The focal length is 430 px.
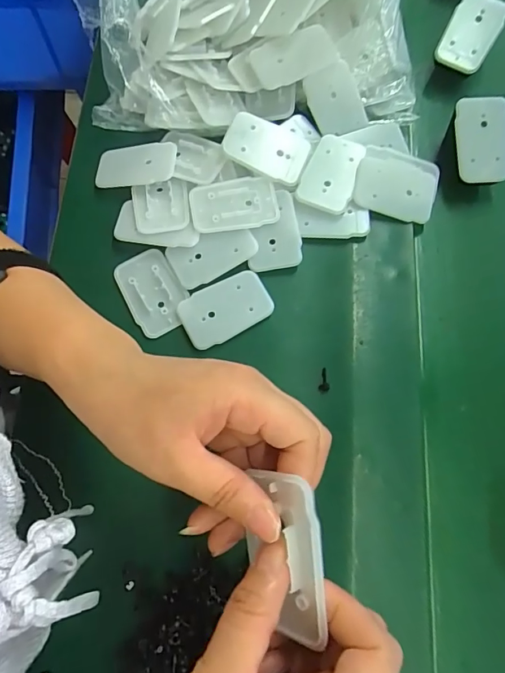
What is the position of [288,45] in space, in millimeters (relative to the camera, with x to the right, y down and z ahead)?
(29, -232, 345)

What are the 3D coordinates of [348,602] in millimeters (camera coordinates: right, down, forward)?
(39, 107, 174)

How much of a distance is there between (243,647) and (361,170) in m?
0.322

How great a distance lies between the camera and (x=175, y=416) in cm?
17.9

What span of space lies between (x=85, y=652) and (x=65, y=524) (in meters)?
0.150

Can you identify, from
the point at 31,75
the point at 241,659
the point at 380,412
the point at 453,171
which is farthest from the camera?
the point at 31,75

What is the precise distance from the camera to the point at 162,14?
38.1 cm

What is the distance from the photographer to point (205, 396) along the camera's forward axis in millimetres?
181

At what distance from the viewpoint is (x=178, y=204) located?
0.354 meters

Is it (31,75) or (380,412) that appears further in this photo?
(31,75)

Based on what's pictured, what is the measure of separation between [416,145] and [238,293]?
21.0 cm

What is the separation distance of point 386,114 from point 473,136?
75 millimetres

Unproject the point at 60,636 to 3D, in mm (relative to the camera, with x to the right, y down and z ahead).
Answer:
(-125, 195, 281)

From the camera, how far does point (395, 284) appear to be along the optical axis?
13.29 inches

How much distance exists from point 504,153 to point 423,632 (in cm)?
35.2

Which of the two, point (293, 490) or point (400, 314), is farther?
point (400, 314)

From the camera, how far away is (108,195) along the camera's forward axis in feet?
1.187

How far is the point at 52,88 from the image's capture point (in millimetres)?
547

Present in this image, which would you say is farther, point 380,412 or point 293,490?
point 380,412

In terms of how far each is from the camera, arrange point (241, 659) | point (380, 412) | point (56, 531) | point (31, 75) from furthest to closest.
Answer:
point (31, 75) → point (380, 412) → point (56, 531) → point (241, 659)

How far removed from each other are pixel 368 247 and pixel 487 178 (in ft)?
0.359

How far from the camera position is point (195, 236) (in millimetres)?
342

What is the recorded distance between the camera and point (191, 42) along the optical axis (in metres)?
0.366
